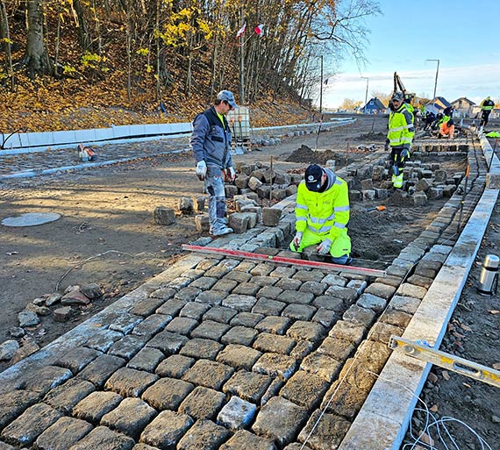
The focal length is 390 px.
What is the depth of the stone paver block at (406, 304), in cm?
359.6
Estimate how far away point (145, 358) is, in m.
2.916
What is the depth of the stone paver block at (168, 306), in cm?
363.9
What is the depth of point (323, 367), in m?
2.793
